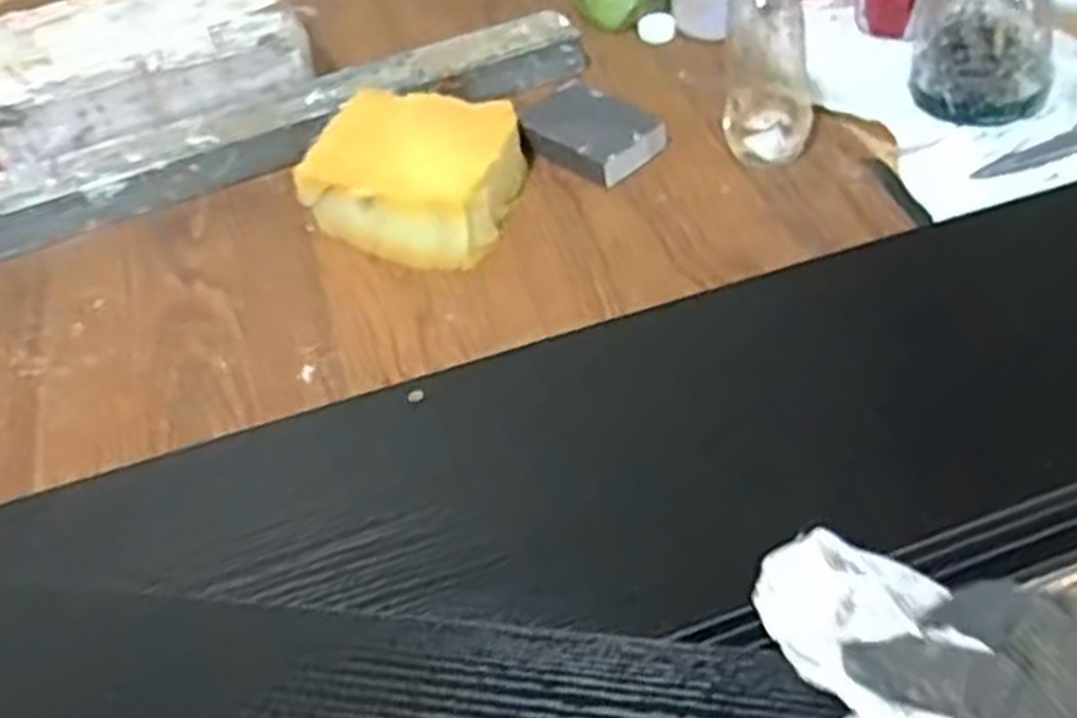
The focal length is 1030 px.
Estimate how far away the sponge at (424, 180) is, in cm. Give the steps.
Opposite edges: (292, 176), (527, 176)
True span ≈ 16.8 cm
Span in the image = 527 - 292 = 235 px
Distance = focal length · true span / span in the image = 1030 · 16.8 / 235 = 73.6 cm
